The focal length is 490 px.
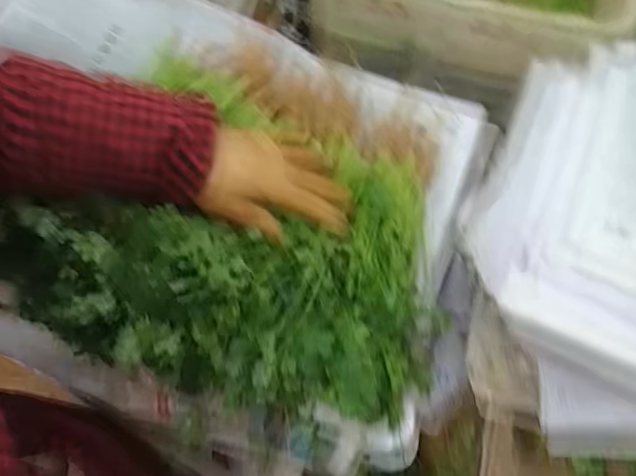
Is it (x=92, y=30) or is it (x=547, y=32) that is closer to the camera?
(x=92, y=30)

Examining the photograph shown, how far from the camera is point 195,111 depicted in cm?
42.5

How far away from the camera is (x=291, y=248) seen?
0.431 m

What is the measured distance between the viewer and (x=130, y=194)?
40.6 cm

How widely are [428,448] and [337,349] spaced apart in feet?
2.807

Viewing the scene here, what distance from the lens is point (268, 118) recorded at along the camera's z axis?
1.711 ft

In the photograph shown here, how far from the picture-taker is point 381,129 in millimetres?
587

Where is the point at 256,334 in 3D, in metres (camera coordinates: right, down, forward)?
(-0.050, 0.078, 0.392)

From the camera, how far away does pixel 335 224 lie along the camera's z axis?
0.470m

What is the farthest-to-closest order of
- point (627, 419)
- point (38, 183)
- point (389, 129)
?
point (389, 129) → point (627, 419) → point (38, 183)

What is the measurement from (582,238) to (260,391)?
0.302 metres

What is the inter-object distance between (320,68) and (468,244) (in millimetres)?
288

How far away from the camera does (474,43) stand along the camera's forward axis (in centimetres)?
93.0

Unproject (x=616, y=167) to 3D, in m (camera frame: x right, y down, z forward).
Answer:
(0.273, -0.064, 0.450)

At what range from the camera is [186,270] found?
418 millimetres

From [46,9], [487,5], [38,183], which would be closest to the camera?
[38,183]

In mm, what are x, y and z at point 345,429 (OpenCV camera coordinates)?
(26, 186, 473)

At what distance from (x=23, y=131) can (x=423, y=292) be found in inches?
15.95

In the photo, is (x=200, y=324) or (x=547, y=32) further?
(x=547, y=32)

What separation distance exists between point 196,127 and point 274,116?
12.4 cm

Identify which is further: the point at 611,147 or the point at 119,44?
the point at 119,44

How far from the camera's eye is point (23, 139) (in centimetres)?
35.7

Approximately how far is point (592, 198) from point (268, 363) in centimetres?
31.7
